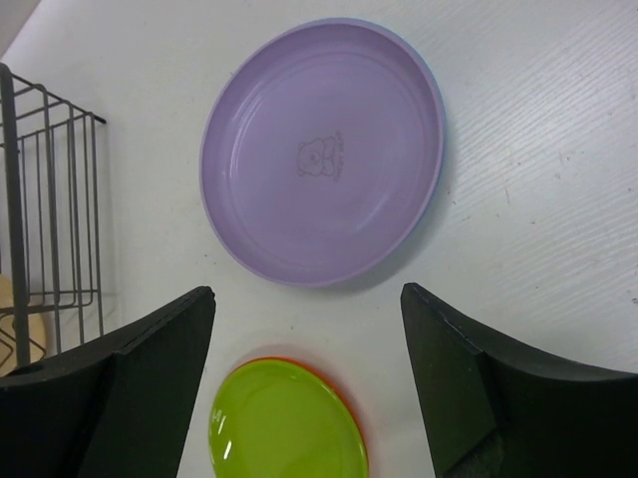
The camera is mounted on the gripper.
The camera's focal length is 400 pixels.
Q1. How far to the side of the end effector does the lavender round plastic plate located at (x=322, y=148) lie?
A1. 7 millimeters right or so.

Q2. In 3D, how far are the fingertips from the dish rack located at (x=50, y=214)?
A2. My estimate: 433 millimeters.

Q3. What is the forward (approach-axis) distance from the jaw tips to the lime-green plate located at (x=280, y=423)?
A3. 13 millimeters.

Q4. How far forward, along the gripper's axis, is the lavender round plastic plate located at (x=322, y=148) from the tips of the jaws?
A4. 175 millimeters in the pointing direction.

Q5. Is the lime-green plate located at (x=280, y=423) right of the gripper or left of it?
A5. Pretty sure it's left.

